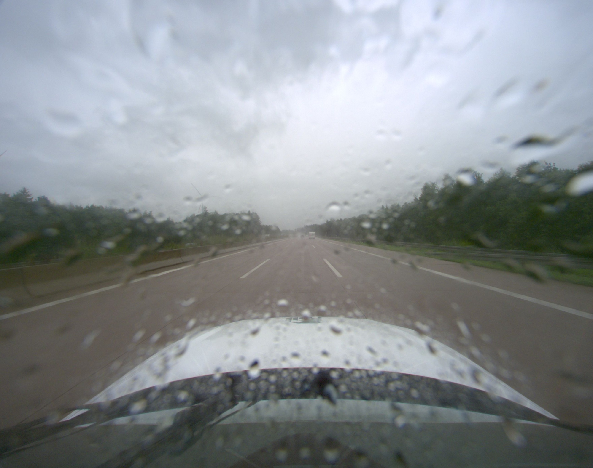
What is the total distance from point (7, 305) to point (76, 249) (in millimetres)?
4799

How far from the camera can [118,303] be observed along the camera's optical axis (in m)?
4.99

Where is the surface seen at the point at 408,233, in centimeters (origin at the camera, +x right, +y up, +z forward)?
(2671, -19, 5499)

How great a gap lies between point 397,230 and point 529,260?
2320 inches

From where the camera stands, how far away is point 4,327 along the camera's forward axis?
3841 mm

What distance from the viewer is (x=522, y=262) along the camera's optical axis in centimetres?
870

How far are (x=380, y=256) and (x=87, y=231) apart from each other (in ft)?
243

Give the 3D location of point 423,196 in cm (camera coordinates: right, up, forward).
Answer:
(2919, 844, 5271)

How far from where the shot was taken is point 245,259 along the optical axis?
13888 millimetres

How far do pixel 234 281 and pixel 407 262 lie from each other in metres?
8.73

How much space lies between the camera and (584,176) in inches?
917

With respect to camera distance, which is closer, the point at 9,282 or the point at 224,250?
the point at 9,282

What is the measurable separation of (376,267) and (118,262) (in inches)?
403

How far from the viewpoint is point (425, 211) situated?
52.3 m

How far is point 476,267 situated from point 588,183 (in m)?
27.1

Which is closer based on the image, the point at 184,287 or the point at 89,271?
the point at 184,287

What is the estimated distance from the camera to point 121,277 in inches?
330

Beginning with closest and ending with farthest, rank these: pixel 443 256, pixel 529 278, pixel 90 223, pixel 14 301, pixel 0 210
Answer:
pixel 14 301, pixel 529 278, pixel 443 256, pixel 0 210, pixel 90 223

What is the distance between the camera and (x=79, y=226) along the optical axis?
188ft

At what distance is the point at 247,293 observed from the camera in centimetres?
596

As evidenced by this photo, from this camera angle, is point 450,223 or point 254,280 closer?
point 254,280

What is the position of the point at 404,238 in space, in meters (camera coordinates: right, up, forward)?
(28.24, -1.49, 60.34)

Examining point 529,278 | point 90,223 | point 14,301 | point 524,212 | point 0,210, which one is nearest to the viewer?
point 14,301
